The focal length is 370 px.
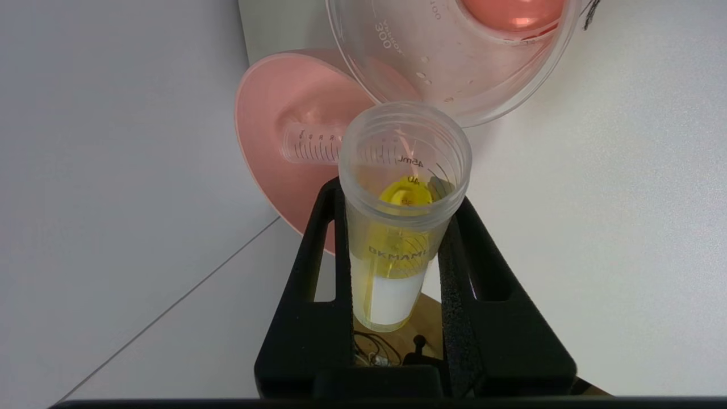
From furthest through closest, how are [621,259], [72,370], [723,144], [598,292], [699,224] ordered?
[72,370] → [598,292] → [621,259] → [699,224] → [723,144]

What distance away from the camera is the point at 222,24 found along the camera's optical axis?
0.288m

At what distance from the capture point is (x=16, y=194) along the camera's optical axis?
220mm

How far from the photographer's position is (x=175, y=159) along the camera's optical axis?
0.303m

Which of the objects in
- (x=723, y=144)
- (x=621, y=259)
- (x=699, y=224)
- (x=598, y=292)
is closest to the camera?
(x=723, y=144)

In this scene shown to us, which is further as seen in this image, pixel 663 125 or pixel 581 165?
pixel 581 165

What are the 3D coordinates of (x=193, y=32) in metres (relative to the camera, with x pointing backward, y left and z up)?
(-0.272, 0.124, 0.126)

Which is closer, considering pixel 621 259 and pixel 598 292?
pixel 621 259

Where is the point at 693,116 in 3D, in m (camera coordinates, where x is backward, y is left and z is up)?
(-0.175, -0.161, 0.041)

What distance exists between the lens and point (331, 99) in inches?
10.92

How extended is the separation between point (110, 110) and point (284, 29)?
135mm

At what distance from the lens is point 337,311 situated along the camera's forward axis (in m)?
0.077

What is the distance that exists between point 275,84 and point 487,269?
0.664 feet

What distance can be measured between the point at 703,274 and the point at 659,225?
0.039 meters

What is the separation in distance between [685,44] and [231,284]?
1.436ft

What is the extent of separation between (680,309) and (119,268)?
41.1 centimetres

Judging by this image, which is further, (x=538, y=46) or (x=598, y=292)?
(x=598, y=292)

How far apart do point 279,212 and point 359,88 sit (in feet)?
0.371

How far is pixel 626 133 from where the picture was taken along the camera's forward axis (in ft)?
0.642

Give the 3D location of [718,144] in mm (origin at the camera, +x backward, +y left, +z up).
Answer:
(-176, -174, 28)

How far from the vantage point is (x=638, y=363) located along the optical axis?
278 mm

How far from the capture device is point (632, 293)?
24.8 cm

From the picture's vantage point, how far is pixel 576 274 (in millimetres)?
265
